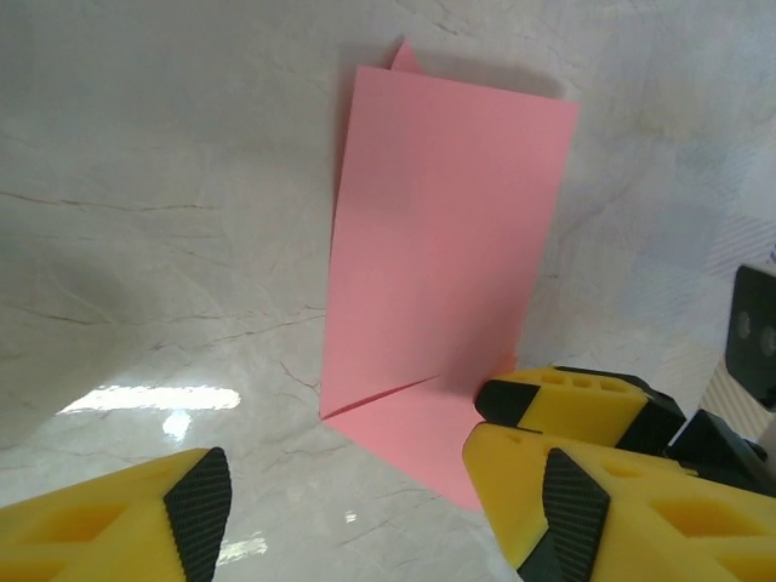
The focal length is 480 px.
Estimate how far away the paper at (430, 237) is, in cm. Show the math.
Actual size ≈ 13.0 cm
Edges: (376, 454), (469, 84)
Size in pixels = √((469 - 376)² + (454 - 84)²) = 382 px
Depth = focal length · actual size / size in pixels = 480 · 13.0 / 382 = 16.3 cm
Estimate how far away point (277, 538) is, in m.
0.156
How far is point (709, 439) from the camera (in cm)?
16.9
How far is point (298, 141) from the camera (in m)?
0.112
